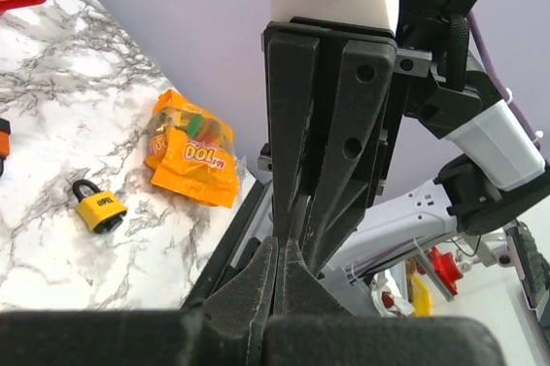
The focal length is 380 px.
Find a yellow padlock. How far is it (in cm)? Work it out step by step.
Position in the image: (97, 207)
Opposite edges: (74, 182), (114, 226)
Size in pixels = √((114 - 74)² + (226 - 182)²) = 59 px
Real size ≈ 7.2 cm
Depth = focal length × real size / size in pixels = 380 × 7.2 / 59 = 46.4 cm
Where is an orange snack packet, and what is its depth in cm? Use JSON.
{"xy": [192, 151], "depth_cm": 57.7}
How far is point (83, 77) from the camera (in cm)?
55.7
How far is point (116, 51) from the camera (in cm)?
64.1
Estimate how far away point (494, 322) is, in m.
2.479
